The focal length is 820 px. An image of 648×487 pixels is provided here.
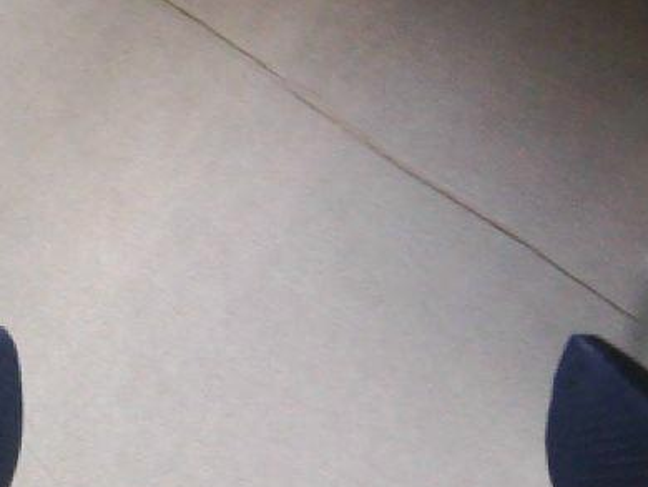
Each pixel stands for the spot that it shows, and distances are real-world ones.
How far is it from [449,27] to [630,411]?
21.4cm

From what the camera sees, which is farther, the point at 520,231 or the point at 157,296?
the point at 157,296

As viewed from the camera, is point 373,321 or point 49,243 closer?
point 373,321

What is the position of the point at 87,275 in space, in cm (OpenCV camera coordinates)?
(-9.6, 1.3, 33.1)

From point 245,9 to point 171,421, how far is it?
16.3 centimetres

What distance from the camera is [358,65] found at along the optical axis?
0.303 m

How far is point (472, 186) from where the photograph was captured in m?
0.281

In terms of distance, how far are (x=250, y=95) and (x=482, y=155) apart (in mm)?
95

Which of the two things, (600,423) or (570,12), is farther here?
(570,12)

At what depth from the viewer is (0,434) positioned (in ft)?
0.374

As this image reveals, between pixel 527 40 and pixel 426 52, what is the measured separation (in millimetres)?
35

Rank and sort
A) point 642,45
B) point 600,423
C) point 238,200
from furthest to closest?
point 238,200
point 642,45
point 600,423

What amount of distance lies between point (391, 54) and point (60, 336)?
172mm

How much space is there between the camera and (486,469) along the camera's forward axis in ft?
0.871

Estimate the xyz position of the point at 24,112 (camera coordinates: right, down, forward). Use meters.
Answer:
(-0.134, -0.059, 0.358)

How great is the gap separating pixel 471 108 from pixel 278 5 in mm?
91

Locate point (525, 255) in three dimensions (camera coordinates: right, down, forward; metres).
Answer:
(0.065, 0.003, 0.271)

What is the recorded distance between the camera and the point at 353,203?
0.295 meters

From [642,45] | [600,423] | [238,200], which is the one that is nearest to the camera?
[600,423]

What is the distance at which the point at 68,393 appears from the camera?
0.324 meters

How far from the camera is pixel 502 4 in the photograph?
0.287m

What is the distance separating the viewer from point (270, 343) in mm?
298

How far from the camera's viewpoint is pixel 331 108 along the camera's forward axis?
0.304 metres
